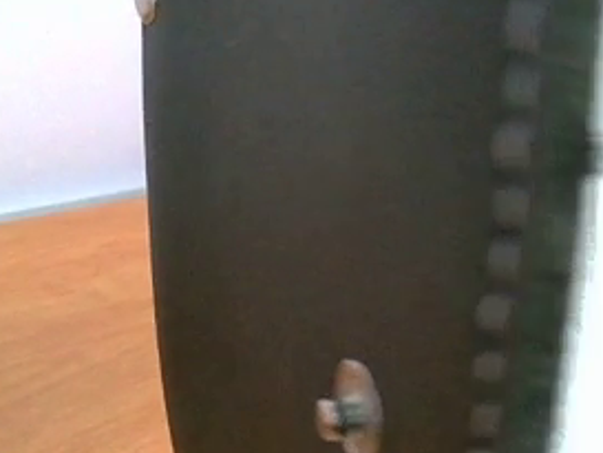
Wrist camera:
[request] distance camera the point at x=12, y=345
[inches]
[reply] 25.5
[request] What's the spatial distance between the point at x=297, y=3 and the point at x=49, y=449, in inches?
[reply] 21.3
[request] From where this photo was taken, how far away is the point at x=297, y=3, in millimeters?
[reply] 77
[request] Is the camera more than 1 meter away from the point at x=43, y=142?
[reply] No
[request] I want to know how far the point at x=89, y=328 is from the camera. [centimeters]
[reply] 70.0
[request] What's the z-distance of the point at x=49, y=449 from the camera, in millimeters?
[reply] 565
